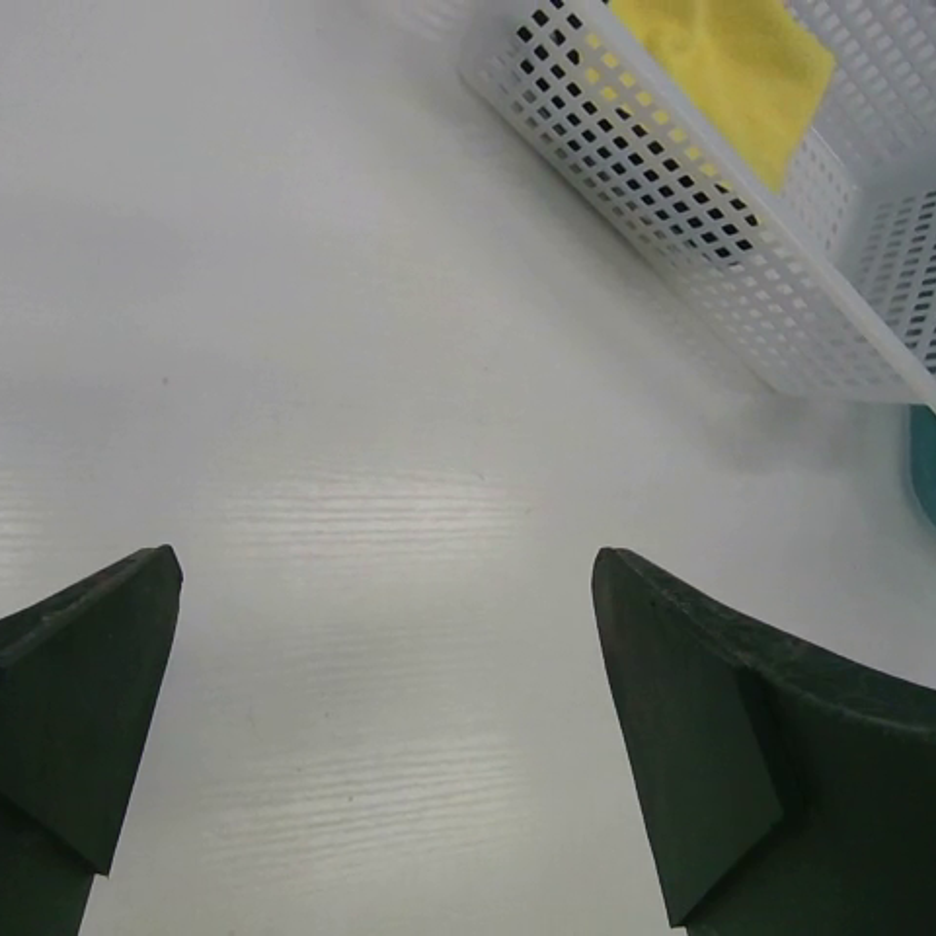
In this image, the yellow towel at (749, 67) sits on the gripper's right.
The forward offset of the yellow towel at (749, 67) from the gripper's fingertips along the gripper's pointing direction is 0.35 m.
